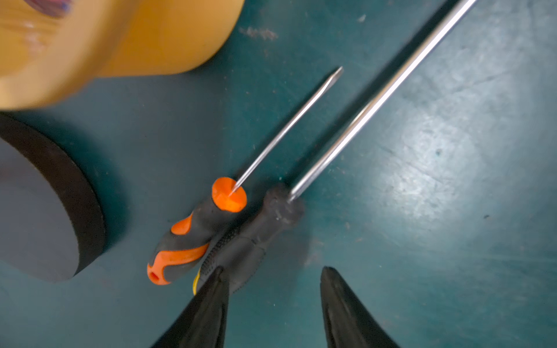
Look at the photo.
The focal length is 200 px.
Q1. If something struck the orange-and-black-handled screwdriver at (x=193, y=237) on its right as seen in the photo, would the orange-and-black-handled screwdriver at (x=193, y=237) move toward the middle or the edge of the frame?
a. the edge b. the middle
A1. a

Q2. To extend this photo's scene beyond the orange-and-black-handled screwdriver at (x=193, y=237), continuing away from the gripper, should I add canvas on the left or right edge?
a. right b. left
A2. b

